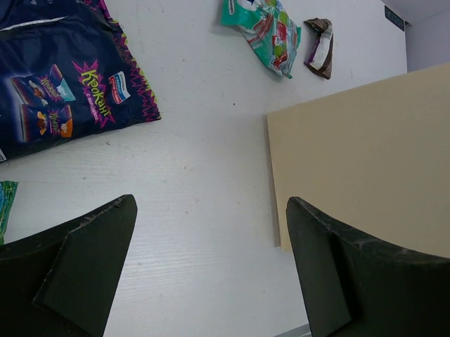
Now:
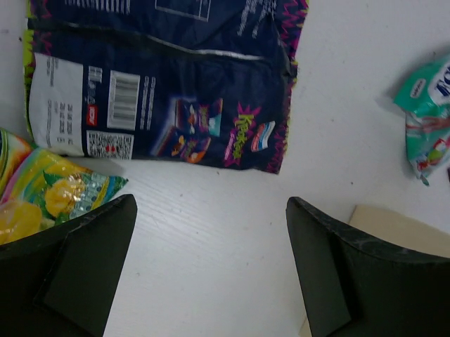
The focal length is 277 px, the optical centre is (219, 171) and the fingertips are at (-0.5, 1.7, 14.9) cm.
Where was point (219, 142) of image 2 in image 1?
[79, 106]
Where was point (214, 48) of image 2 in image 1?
[18, 22]
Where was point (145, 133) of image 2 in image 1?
[3, 123]
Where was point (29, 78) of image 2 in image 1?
out of view
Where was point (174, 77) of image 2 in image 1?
out of view
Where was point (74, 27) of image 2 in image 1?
out of view
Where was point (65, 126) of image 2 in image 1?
out of view
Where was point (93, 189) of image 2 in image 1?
out of view
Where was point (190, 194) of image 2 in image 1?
[92, 173]
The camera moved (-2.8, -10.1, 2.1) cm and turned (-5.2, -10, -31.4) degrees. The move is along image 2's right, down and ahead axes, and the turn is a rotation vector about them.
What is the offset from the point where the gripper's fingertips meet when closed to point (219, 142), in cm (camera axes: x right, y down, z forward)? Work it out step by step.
In image 1: (79, 106)
Lens distortion: small
With the camera's turn undone = (79, 106) rotated by (5.2, 10, 31.4) degrees = (188, 34)
Shift in y = 34 - 142 = -108 px
Pixels from centre = 34 - 171 = -137 px
Depth = (focal length · move down - pixels from centre · move ahead) / shift = (277 · (-10.1) - (-137) · 2.1) / (-108) = (-2797.7 - (-287.7)) / (-108) = -2510 / (-108) = 23.2 cm
Right of the camera = (x - centre x) · depth / focal length = (219 - 219) · 23.2 / 277 = 0.0 cm
Down from the camera = (y - centre y) · depth / focal length = (142 - 171) · 23.2 / 277 = -2.4 cm
From the fingertips = (right, down, depth) - fingertips = (0.0, -2.4, 23.2) - (-0.5, 1.7, 14.9) = (0.5, -4.1, 8.3) cm
If I closed now, would that point be between the fingertips? no
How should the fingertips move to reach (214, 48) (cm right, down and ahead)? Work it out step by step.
In image 1: (18, 22)
Lens distortion: small
With the camera's turn undone = (18, 22) rotated by (5.2, 10, 31.4) degrees = (179, -69)
Shift in y = -69 - 48 = -117 px
Pixels from centre = -69 - 171 = -240 px
Depth = (focal length · move down - pixels from centre · move ahead) / shift = (277 · (-10.1) - (-240) · 2.1) / (-117) = (-2797.7 - (-504)) / (-117) = -2293.7 / (-117) = 19.6 cm
Right of the camera = (x - centre x) · depth / focal length = (214 - 219) · 19.6 / 277 = -0.4 cm
Down from the camera = (y - centre y) · depth / focal length = (48 - 171) · 19.6 / 277 = -8.7 cm
From the fingertips = (right, down, depth) - fingertips = (-0.4, -8.7, 19.6) - (-0.5, 1.7, 14.9) = (0.1, -10.4, 4.7) cm
If I closed now, would that point be between the fingertips? no
